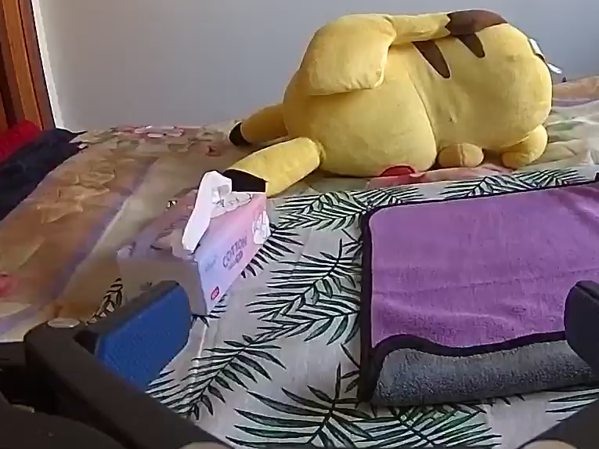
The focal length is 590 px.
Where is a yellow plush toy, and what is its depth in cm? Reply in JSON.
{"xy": [423, 103], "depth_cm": 80.6}
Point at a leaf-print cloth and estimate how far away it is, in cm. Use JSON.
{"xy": [298, 283], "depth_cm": 51.4}
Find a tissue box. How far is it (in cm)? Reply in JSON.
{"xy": [212, 244], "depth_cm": 48.6}
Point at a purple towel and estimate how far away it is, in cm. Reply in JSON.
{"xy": [502, 259], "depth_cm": 51.6}
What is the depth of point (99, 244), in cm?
62.5
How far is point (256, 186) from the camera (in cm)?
71.1
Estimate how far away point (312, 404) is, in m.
0.36
